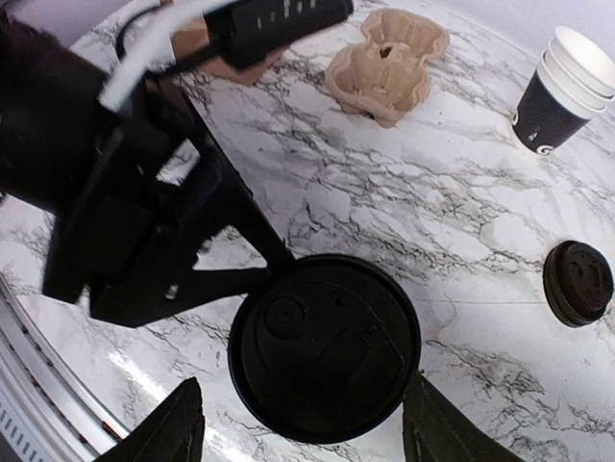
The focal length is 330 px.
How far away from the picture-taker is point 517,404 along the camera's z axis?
219mm

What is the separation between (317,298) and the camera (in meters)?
0.137

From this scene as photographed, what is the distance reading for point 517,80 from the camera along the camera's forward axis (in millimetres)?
382

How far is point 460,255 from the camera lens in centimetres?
27.6

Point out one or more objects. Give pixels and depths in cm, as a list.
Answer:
- pulp cup carrier [386, 60]: 32.3 cm
- loose black lid [577, 281]: 23.3 cm
- takeout coffee [327, 347]: 12.8 cm

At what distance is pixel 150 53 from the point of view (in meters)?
0.079

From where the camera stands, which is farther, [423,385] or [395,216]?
[395,216]

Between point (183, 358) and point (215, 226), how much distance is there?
0.189m

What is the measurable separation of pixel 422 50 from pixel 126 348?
479mm

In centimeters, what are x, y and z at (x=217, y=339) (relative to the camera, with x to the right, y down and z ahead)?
(-6.5, 8.8, 24.8)

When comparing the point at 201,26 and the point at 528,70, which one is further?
the point at 528,70

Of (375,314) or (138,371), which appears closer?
(375,314)

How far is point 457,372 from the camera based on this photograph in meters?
0.234

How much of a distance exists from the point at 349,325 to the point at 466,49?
46.8cm

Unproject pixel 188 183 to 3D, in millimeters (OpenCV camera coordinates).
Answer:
(-33, -13, 95)

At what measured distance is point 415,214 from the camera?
0.292 meters

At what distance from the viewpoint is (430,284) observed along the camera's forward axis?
0.870ft

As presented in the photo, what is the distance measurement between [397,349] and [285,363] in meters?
0.045
